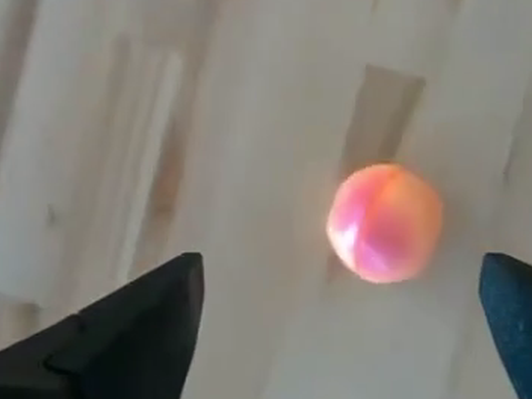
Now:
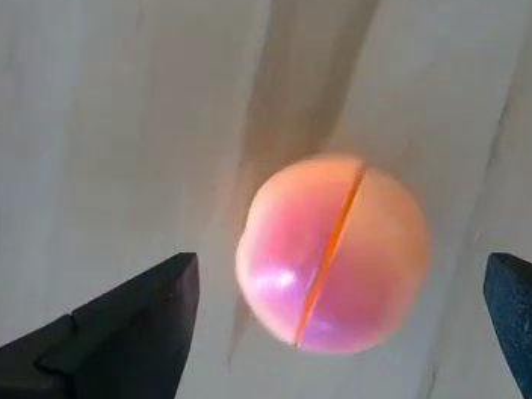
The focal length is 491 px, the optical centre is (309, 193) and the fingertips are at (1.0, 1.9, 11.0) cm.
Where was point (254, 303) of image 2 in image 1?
[337, 249]
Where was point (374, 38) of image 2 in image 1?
[421, 103]
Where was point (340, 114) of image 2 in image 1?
[400, 145]
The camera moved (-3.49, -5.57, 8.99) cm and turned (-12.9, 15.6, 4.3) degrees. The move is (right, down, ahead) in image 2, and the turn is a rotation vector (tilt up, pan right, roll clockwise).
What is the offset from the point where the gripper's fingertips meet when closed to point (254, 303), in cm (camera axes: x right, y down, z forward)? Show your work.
Same point in image 1: (337, 249)
Lens distortion: small
Corrected for the turn = (337, 249) rotated by (12.9, -15.6, -4.3) degrees = (201, 140)
Shift in y = 140 − 303 = -163 px
Pixels from centre = 140 − 193 = -53 px
Depth = (focal length × move down − pixels from centre × move ahead) ÷ shift = (491 × (-5.57) − (-53) × 8.99) ÷ (-163) = (-2734.87 − (-476.47)) ÷ (-163) = -2258.4 ÷ (-163) = 13.9 cm
Right of the camera = (x − centre x) × depth ÷ focal length = (254 − 309) × 13.9 ÷ 491 = -1.6 cm
Down from the camera = (y − centre y) × depth ÷ focal length = (303 − 193) × 13.9 ÷ 491 = 3.1 cm
From the fingertips = (right, down, depth) − fingertips = (-1.6, 3.1, 13.9) − (1.0, 1.9, 11.0) = (-2.6, 1.2, 2.9) cm
Between the fingers? no
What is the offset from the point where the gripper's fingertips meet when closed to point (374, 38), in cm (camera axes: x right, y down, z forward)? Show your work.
Same point in image 1: (421, 103)
Lens distortion: small
Corrected for the turn = (421, 103) rotated by (12.9, -15.6, -4.3) degrees = (276, -19)
Shift in x = 276 − 374 = -98 px
Pixels from centre = 276 − 309 = -33 px
Depth = (focal length × move right − pixels from centre × move ahead) ÷ shift = (491 × (-3.49) − (-33) × 8.99) ÷ (-98) = (-1713.59 − (-296.67)) ÷ (-98) = -1416.92 ÷ (-98) = 14.5 cm
Right of the camera = (x − centre x) × depth ÷ focal length = (374 − 309) × 14.5 ÷ 491 = 1.9 cm
Down from the camera = (y − centre y) × depth ÷ focal length = (38 − 193) × 14.5 ÷ 491 = -4.6 cm
From the fingertips = (right, down, depth) − fingertips = (1.9, -4.6, 14.5) − (1.0, 1.9, 11.0) = (0.9, -6.5, 3.5) cm
Between the fingers? no
